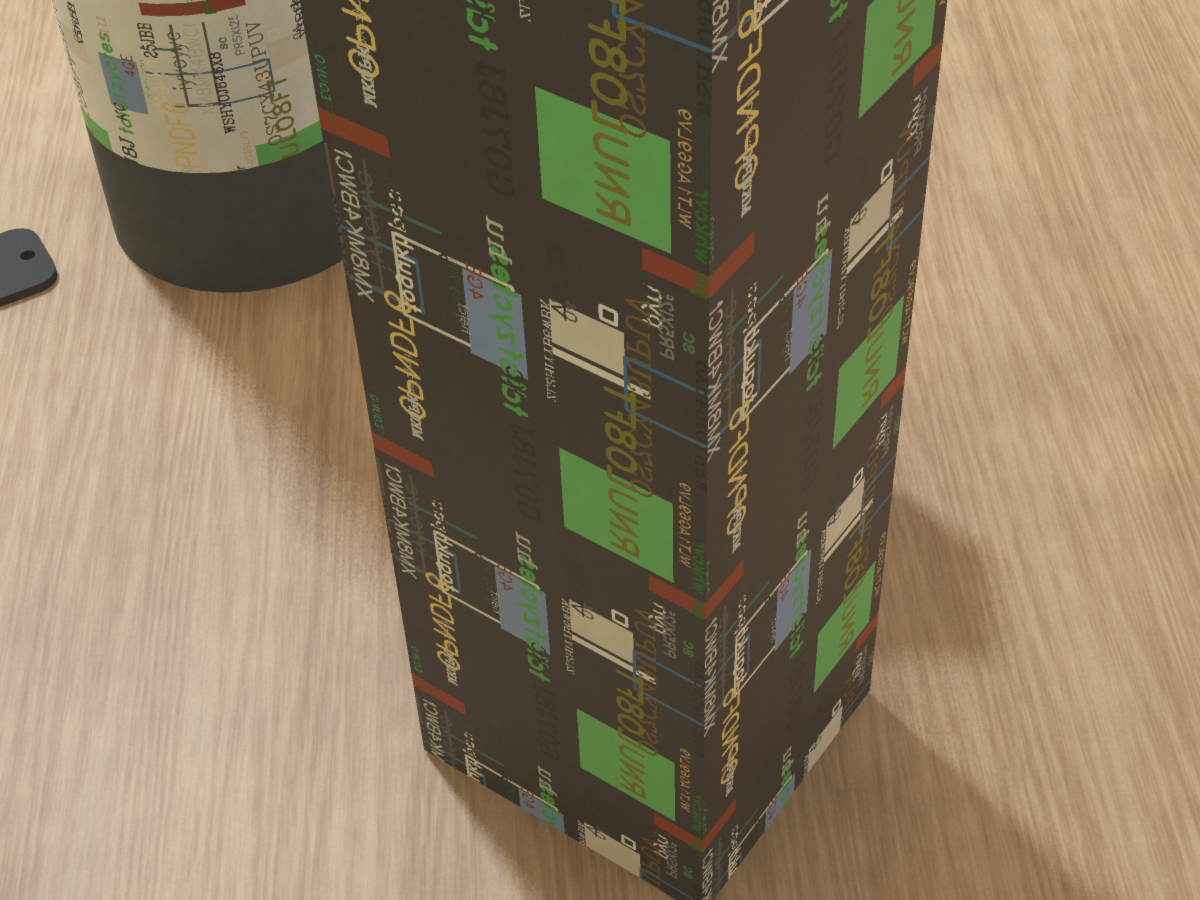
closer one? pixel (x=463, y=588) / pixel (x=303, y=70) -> Pixel (x=463, y=588)
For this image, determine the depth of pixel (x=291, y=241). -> 513 mm
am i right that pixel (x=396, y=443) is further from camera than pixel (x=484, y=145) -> Yep
